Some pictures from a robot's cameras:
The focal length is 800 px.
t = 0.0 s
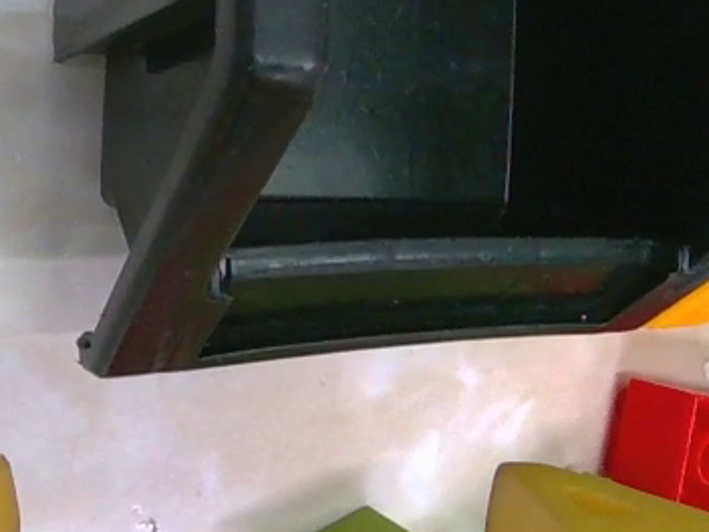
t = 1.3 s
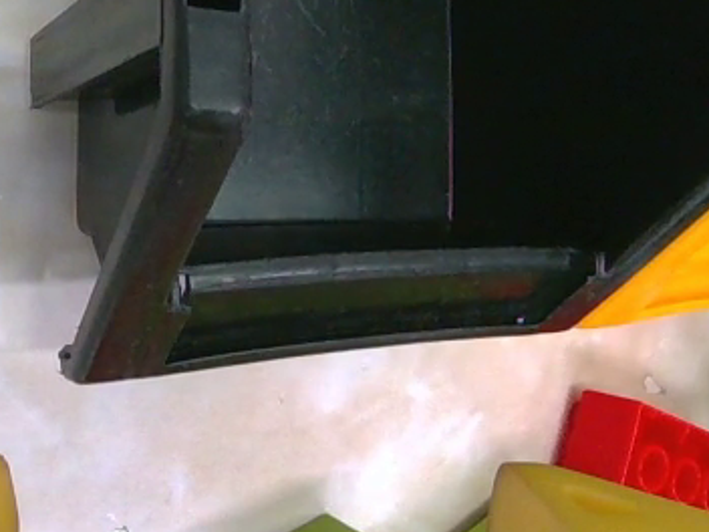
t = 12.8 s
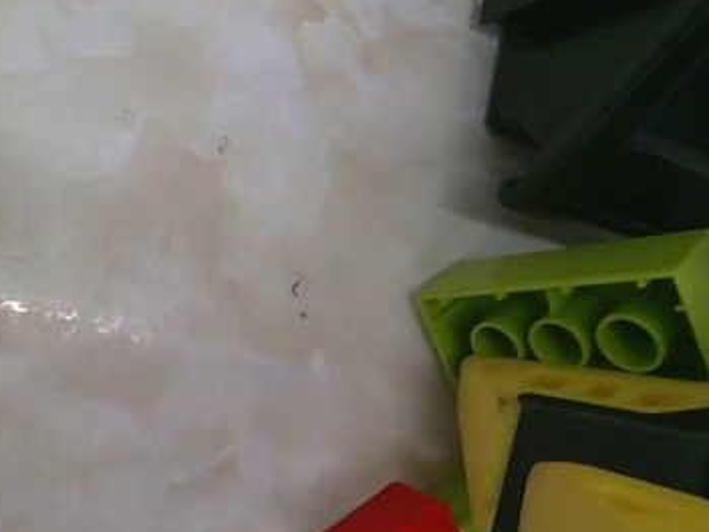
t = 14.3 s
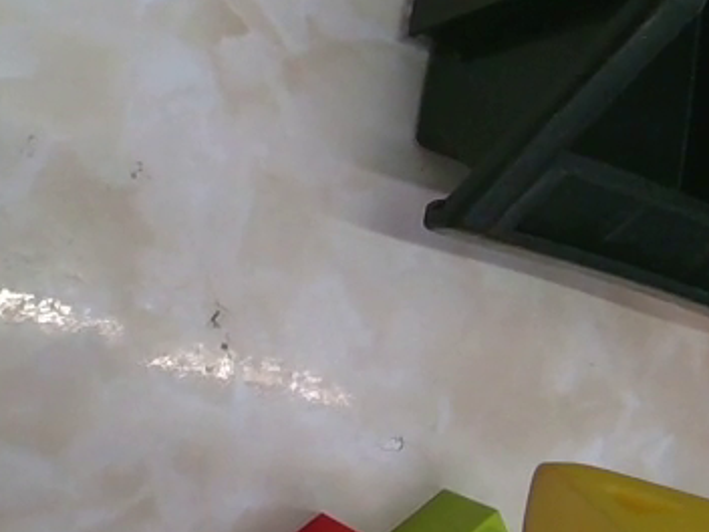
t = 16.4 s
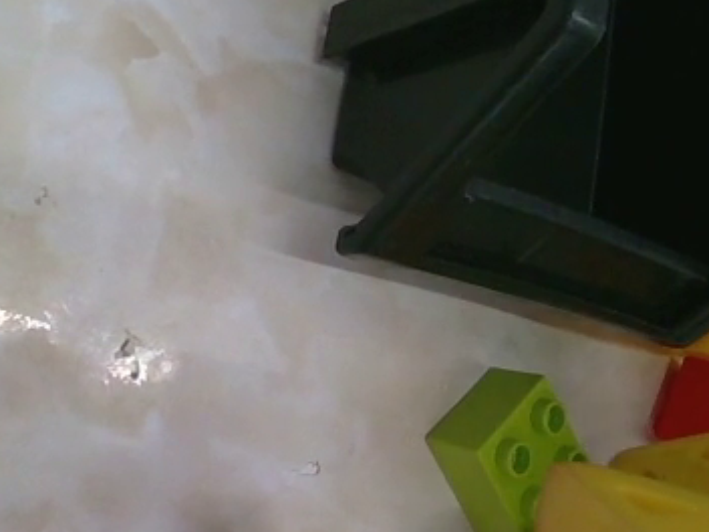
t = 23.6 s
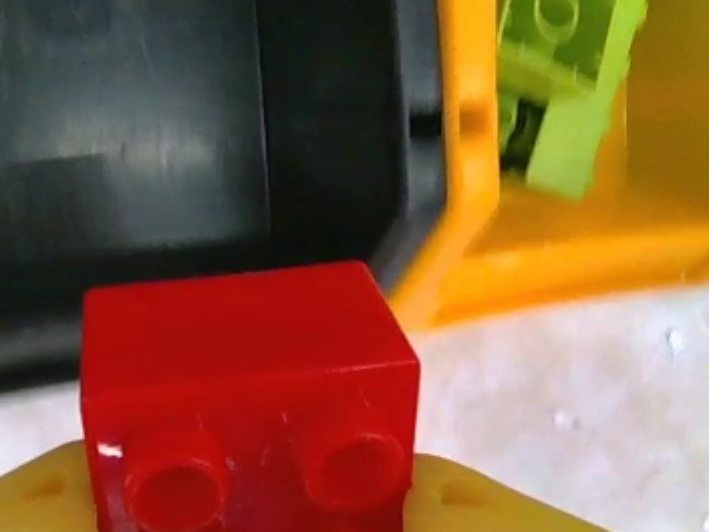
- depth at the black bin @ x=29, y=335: 0.159 m
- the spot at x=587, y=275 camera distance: 0.220 m
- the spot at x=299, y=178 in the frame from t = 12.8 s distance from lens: 0.185 m
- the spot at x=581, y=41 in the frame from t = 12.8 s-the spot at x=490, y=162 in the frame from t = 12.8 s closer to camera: The spot at x=581, y=41 in the frame from t = 12.8 s
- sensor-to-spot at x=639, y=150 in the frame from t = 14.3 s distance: 0.247 m
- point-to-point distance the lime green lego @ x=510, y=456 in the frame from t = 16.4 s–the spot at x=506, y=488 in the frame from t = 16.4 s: 0.009 m
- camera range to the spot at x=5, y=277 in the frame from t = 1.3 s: 0.150 m
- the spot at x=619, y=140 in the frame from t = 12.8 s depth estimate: 0.171 m
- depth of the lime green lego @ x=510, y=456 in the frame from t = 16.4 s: 0.209 m
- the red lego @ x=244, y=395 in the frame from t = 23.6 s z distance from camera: 0.073 m
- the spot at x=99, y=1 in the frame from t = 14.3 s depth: 0.158 m
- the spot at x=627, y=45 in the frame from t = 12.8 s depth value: 0.167 m
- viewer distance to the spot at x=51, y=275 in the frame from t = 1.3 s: 0.155 m
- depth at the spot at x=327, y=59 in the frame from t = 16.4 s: 0.201 m
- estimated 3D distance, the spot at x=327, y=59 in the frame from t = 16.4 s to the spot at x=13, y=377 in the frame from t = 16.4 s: 0.108 m
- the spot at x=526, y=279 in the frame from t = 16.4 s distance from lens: 0.193 m
